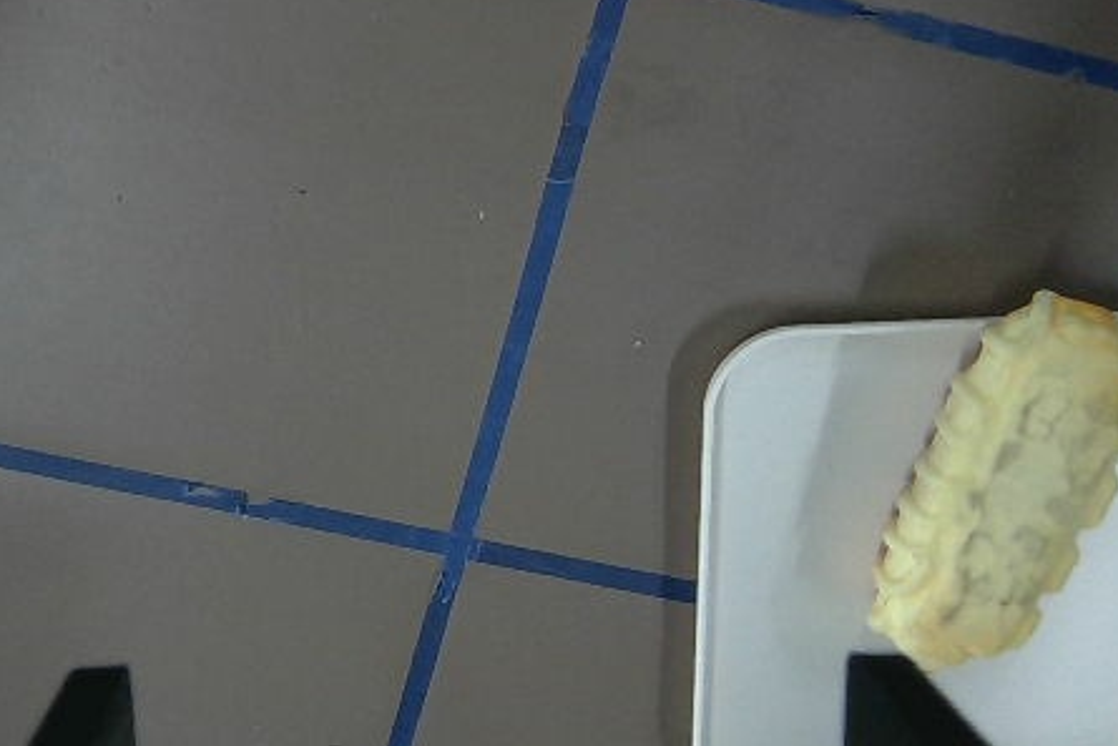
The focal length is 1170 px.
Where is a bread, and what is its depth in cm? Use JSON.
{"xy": [1038, 420], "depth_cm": 42.1}
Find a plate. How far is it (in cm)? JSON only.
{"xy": [817, 415], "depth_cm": 45.9}
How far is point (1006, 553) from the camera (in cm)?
43.6
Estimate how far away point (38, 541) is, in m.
0.464
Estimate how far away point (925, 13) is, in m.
0.425
